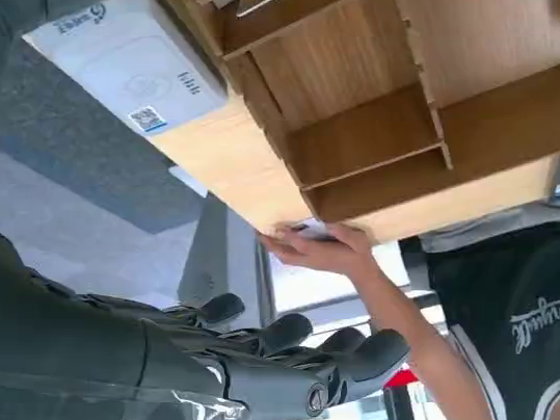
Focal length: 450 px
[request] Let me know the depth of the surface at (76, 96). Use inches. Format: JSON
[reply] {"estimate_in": 56.6}
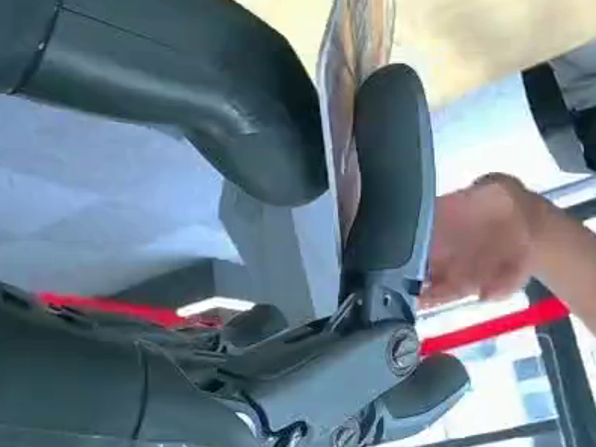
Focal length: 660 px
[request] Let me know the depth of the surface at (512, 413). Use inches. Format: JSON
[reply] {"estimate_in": 145.4}
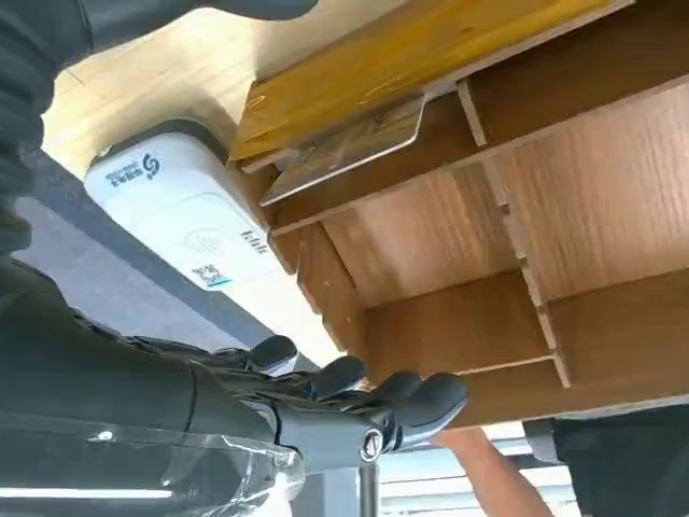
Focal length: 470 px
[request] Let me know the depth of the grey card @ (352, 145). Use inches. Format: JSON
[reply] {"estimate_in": 6.1}
